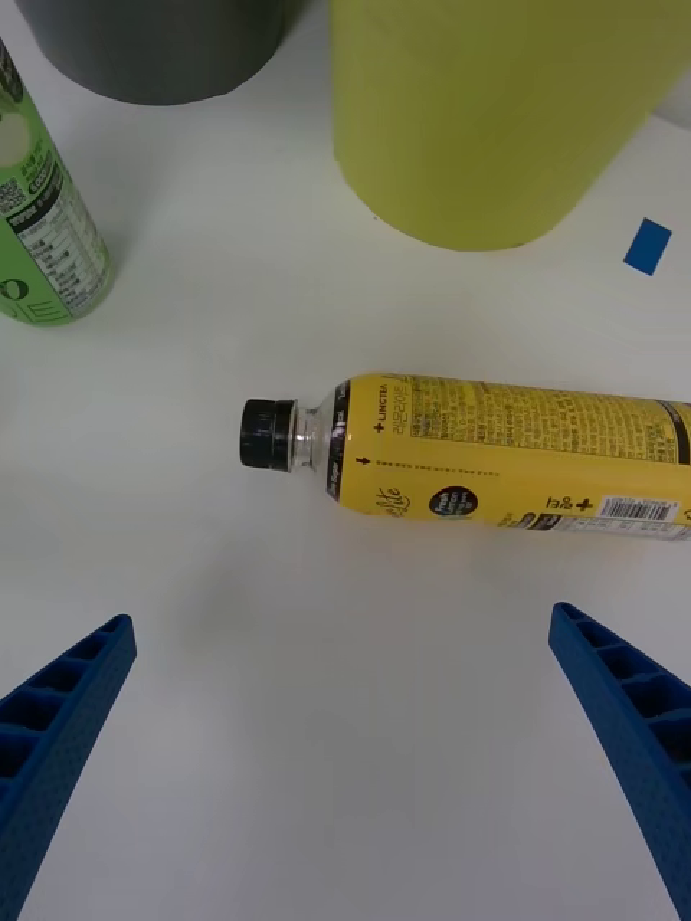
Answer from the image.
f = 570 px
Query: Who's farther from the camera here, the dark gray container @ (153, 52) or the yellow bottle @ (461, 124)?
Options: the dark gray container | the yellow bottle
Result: the dark gray container
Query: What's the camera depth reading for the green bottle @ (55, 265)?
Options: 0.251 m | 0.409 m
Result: 0.251 m
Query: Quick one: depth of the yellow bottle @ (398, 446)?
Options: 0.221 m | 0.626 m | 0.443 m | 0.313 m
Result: 0.221 m
